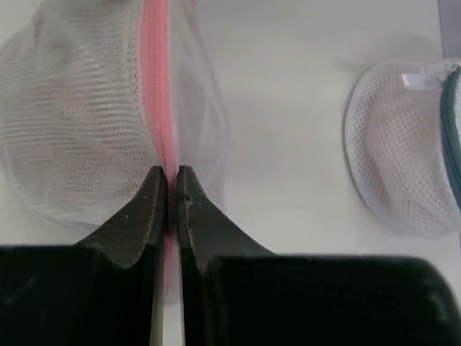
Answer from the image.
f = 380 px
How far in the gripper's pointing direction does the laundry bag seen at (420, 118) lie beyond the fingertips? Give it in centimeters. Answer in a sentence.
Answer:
Moving straight along its axis, the tool tip reaches the level of the laundry bag seen at (420, 118) after 10.9 cm.
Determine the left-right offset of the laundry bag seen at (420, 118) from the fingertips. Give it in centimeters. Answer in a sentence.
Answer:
The left/right displacement of the laundry bag seen at (420, 118) relative to the tool tip is 18.5 cm to the right.
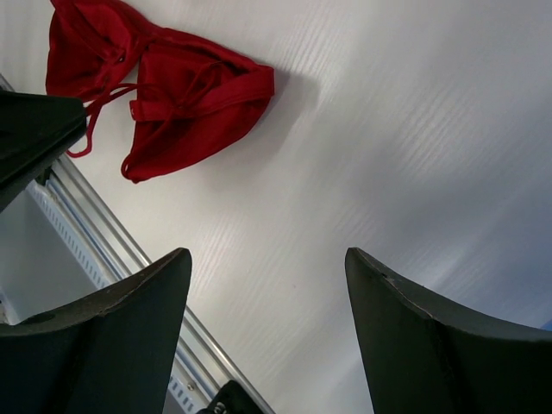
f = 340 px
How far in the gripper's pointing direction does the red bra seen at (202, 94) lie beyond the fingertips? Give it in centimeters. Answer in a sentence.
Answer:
Moving straight along its axis, the tool tip reaches the level of the red bra seen at (202, 94) after 16.7 cm.
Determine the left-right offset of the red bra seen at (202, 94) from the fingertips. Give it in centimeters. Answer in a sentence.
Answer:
The left/right displacement of the red bra seen at (202, 94) relative to the tool tip is 5.6 cm to the left.
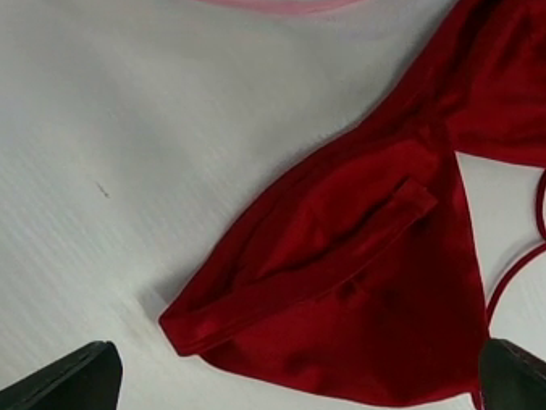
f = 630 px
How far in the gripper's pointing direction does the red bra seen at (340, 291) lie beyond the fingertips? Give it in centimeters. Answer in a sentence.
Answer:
Moving straight along its axis, the tool tip reaches the level of the red bra seen at (340, 291) after 11.0 cm.
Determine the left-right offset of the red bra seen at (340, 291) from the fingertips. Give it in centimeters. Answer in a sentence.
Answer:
The left/right displacement of the red bra seen at (340, 291) relative to the tool tip is 2.1 cm to the right.
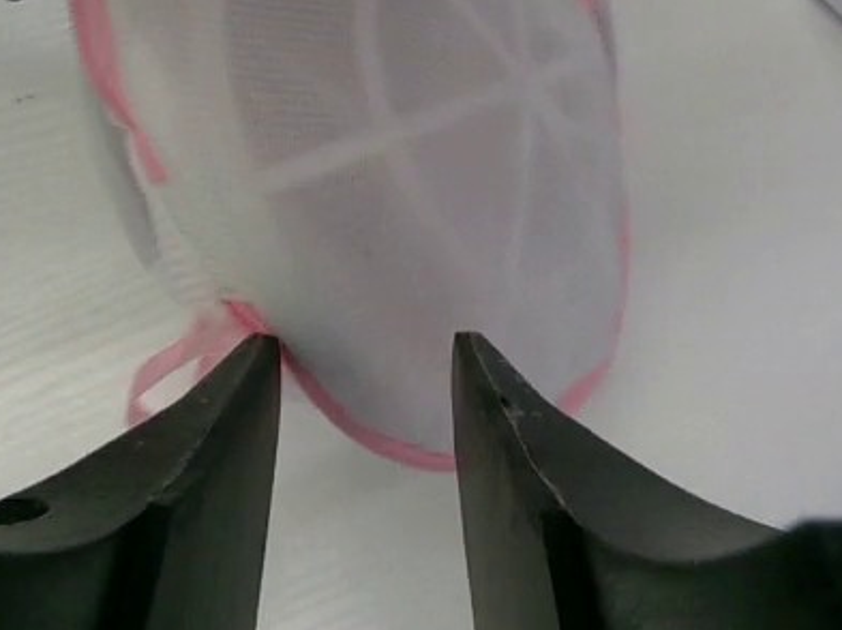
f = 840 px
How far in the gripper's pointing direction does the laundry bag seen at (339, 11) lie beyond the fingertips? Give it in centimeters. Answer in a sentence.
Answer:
Moving straight along its axis, the tool tip reaches the level of the laundry bag seen at (339, 11) after 5.5 cm.
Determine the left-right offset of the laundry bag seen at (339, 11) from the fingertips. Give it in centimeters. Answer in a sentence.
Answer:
The left/right displacement of the laundry bag seen at (339, 11) relative to the tool tip is 0.5 cm to the left.
